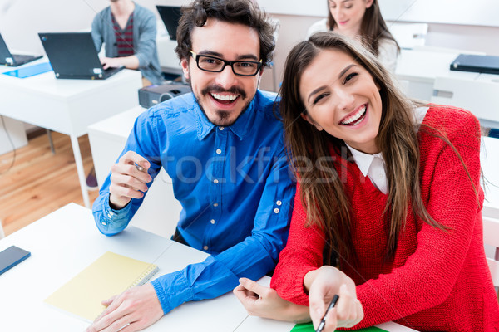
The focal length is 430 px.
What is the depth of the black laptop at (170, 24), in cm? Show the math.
Edges: (170, 5), (171, 40)
True size ~ 23.0 cm
Size in pixels = sqrt((171 - 170)**2 + (40 - 5)**2) = 35 px
Distance from the camera = focal length * true size / size in pixels = 430 * 23.0 / 35 = 282.6 cm
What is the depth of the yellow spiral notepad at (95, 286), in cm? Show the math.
Edges: (45, 302), (158, 269)
True size ~ 26.5 cm
Size in pixels = sqrt((158 - 45)**2 + (302 - 269)**2) = 118 px
Distance from the camera = focal length * true size / size in pixels = 430 * 26.5 / 118 = 96.6 cm
